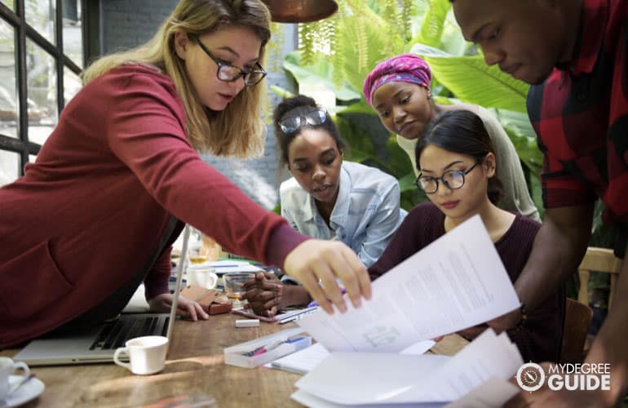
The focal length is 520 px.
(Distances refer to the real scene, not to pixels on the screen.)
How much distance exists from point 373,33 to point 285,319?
2777 mm

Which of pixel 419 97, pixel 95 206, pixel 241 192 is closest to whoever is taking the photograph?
pixel 241 192

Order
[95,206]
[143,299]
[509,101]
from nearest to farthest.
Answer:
[95,206] < [143,299] < [509,101]

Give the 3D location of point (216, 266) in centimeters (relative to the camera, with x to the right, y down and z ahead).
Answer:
(-40, 26, 215)

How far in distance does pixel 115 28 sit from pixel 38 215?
4.95 m

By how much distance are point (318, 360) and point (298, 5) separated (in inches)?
39.6

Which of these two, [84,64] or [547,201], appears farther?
[84,64]

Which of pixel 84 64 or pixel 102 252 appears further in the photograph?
pixel 84 64

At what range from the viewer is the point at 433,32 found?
7.59 ft

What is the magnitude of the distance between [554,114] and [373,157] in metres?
4.24

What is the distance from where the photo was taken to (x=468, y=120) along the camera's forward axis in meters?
1.60

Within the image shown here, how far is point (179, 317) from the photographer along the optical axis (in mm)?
1317

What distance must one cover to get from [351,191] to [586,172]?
1.17m

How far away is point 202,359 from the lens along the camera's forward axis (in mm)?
963

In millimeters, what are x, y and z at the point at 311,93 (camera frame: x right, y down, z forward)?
(-31, -1181, 5523)

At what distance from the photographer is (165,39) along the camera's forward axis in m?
1.17

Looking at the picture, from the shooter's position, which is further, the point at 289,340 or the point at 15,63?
the point at 15,63

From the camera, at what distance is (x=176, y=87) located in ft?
3.83

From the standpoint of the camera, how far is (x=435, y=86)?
5.02 meters

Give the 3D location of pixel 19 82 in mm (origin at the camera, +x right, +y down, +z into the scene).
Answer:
(-1331, -552, 2340)

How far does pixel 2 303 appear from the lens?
1021 mm

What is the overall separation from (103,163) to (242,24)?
0.44m

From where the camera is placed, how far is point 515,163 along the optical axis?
193cm
